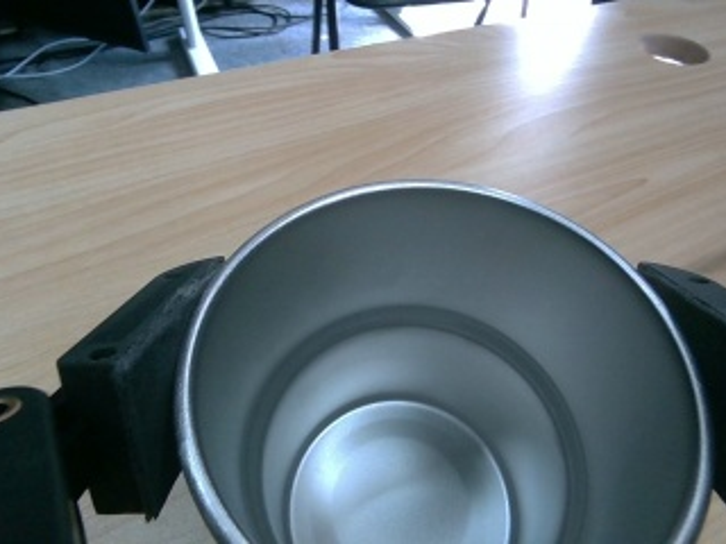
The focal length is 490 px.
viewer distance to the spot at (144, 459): 69 millimeters
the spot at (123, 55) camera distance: 1544 millimeters
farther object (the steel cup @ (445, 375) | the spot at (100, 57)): the spot at (100, 57)
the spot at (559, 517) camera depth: 90 millimeters
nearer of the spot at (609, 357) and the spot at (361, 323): the spot at (609, 357)
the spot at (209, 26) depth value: 1661 millimeters
